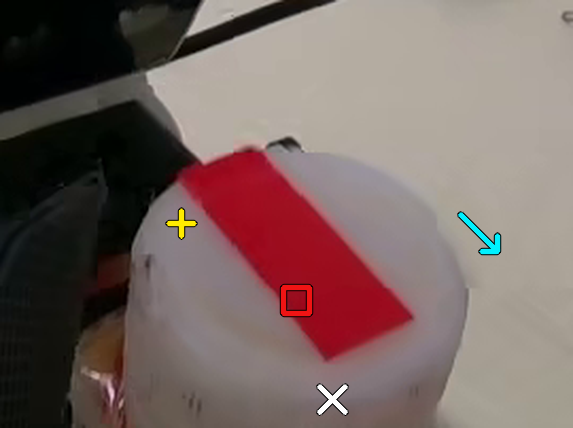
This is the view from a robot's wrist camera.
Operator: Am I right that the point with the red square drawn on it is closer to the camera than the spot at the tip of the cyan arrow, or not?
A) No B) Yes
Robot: B
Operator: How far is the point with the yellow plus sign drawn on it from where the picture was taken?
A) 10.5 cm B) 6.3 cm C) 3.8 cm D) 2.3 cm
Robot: A
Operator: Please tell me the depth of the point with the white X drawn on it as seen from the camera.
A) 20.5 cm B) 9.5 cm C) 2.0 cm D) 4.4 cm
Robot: B
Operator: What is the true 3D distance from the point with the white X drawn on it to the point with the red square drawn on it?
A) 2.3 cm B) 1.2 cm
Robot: B
